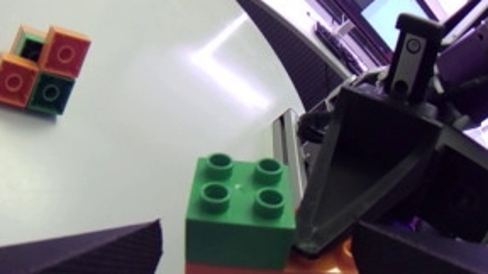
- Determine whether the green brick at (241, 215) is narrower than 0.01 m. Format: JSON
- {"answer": false}
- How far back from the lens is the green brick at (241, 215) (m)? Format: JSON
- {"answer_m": 0.109}
